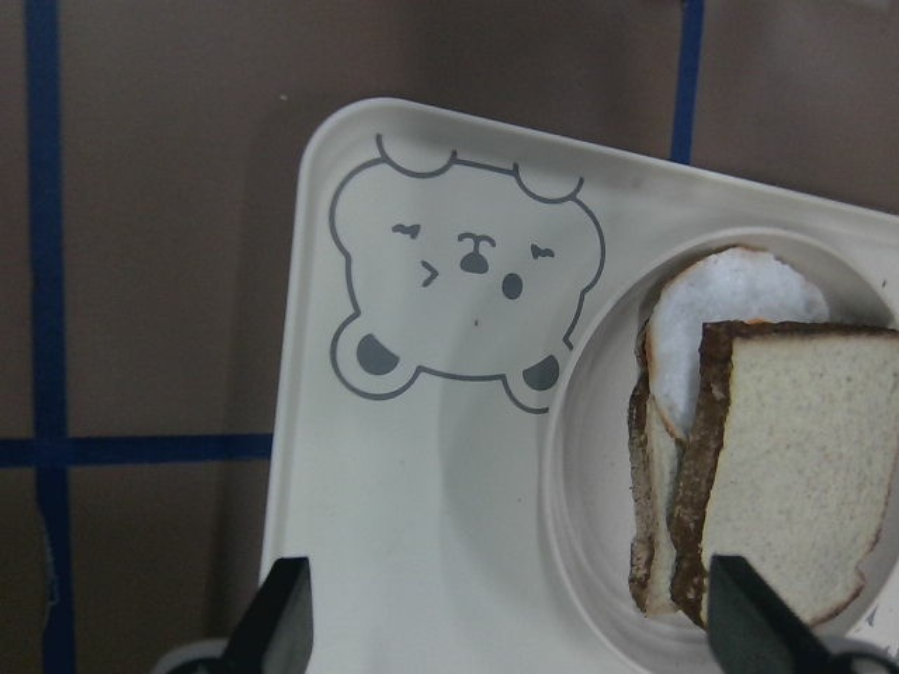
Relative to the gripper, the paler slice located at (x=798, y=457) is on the right.
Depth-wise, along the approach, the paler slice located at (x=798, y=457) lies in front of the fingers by 10.4 cm.
